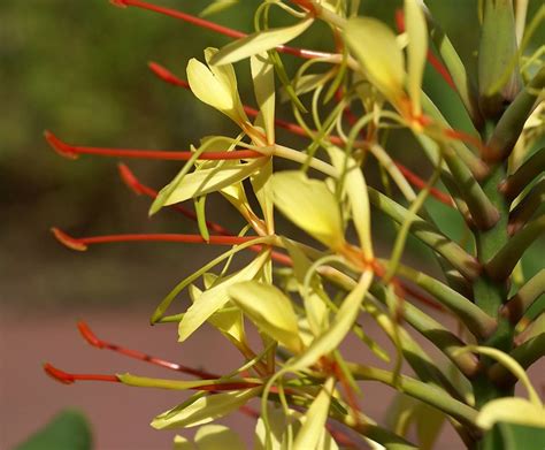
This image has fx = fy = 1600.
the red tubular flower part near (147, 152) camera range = 40.3 centimetres
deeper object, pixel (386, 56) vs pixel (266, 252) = pixel (266, 252)
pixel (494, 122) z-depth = 40.7 centimetres
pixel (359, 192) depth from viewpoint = 36.2 centimetres
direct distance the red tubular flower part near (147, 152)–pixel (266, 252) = 4.0 centimetres
